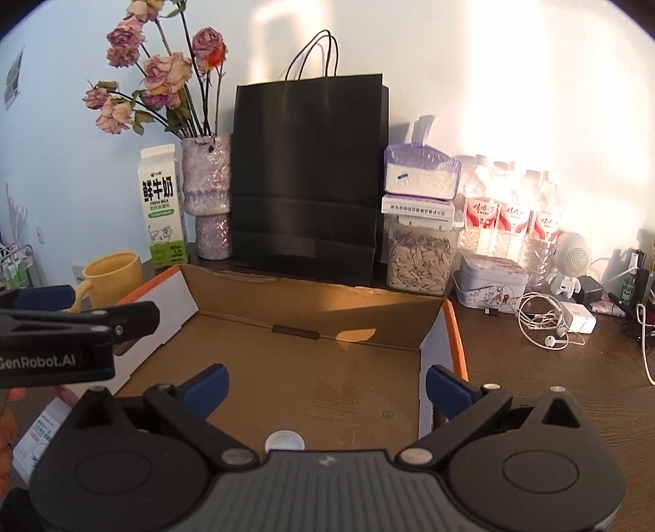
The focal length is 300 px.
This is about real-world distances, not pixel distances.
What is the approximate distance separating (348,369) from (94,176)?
97.8 centimetres

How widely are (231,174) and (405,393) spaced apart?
444 millimetres

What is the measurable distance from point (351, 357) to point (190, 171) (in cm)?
41.9

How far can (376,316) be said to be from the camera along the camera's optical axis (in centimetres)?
32.2

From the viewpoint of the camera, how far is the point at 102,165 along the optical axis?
67.7cm

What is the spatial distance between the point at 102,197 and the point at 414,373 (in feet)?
3.250

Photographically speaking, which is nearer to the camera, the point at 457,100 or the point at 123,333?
the point at 123,333

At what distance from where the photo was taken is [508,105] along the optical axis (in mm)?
377

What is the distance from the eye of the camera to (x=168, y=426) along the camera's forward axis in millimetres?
66

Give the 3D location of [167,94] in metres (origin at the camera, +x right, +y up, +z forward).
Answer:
(-0.250, 0.311, 0.346)

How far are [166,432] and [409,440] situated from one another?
0.677 ft

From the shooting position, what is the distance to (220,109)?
0.506 meters

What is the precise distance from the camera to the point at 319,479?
50 mm

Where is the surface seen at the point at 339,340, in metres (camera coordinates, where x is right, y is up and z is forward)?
(0.012, -0.051, 0.344)

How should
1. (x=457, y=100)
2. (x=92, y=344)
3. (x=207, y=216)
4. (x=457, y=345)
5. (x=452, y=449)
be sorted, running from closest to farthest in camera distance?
(x=452, y=449)
(x=92, y=344)
(x=457, y=345)
(x=457, y=100)
(x=207, y=216)

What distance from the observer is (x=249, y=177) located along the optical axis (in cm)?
46.7

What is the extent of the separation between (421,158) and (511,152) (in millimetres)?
212

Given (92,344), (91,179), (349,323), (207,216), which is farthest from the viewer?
(91,179)

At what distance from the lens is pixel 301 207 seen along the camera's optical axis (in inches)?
18.21

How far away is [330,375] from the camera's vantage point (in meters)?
0.296

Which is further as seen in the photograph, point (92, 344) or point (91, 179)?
point (91, 179)

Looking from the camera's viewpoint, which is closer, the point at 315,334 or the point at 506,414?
the point at 506,414

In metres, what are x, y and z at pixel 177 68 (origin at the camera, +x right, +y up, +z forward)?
(-0.230, 0.344, 0.323)
